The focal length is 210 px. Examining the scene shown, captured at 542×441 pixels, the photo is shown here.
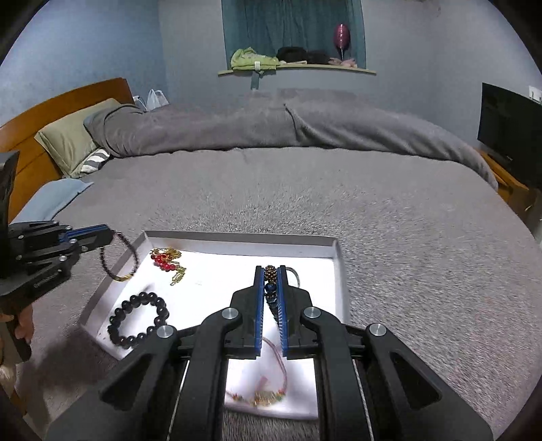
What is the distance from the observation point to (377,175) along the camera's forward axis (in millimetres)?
426

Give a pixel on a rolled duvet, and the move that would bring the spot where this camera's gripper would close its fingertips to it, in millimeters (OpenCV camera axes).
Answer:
(271, 125), offset (7, -343, 482)

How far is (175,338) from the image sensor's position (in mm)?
60

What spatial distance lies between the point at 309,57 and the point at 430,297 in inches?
92.59

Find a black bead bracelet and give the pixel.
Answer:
(137, 320)

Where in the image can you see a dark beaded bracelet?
[271,281]

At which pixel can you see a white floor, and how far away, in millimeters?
(226, 277), 252 millimeters

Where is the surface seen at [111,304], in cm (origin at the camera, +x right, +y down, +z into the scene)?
(-22.1, 11.6, 21.6)

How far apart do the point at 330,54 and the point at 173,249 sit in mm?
2806

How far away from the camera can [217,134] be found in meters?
0.655

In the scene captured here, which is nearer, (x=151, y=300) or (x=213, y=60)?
(x=151, y=300)

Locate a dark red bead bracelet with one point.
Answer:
[117, 257]

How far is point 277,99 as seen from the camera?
937 millimetres

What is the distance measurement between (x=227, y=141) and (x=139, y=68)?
1788mm

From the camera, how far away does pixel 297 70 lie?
1664 mm

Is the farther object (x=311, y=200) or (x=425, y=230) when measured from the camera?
(x=311, y=200)

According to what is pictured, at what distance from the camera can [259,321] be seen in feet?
0.239

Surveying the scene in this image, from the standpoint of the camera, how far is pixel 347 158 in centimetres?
51.0

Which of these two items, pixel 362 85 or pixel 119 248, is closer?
pixel 119 248

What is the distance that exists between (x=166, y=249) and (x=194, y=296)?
0.349 feet

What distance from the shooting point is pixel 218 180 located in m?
0.476

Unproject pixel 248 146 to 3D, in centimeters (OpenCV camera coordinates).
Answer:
(-6.3, -24.4, 63.4)
